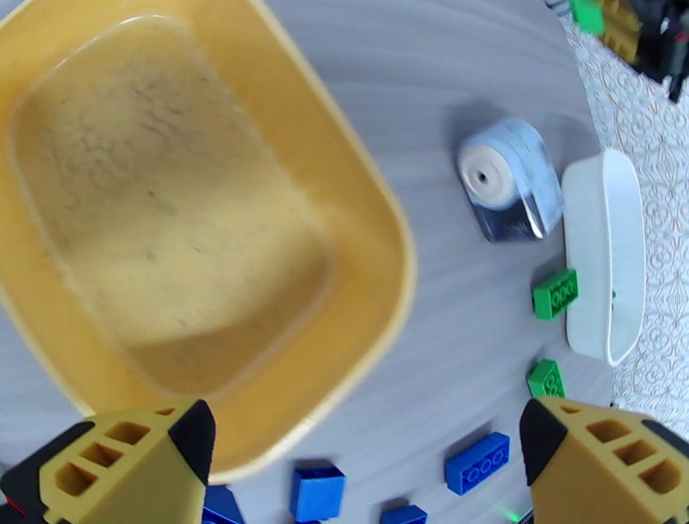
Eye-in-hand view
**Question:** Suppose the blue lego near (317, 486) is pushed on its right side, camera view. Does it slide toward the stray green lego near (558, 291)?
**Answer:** no

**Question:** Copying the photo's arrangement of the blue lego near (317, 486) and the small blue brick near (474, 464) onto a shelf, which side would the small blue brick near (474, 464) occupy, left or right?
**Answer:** right

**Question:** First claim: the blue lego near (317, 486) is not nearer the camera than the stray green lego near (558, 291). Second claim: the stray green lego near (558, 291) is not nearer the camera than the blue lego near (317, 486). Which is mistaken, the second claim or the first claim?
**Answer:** the first claim

